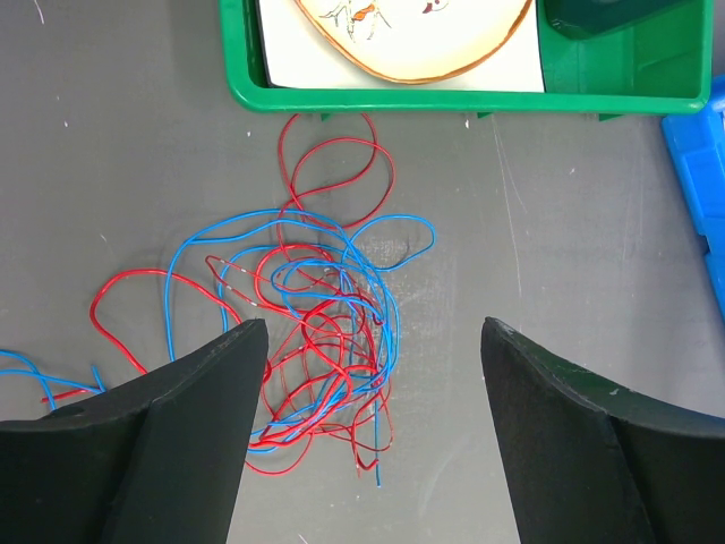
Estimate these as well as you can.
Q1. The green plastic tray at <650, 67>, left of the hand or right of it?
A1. Right.

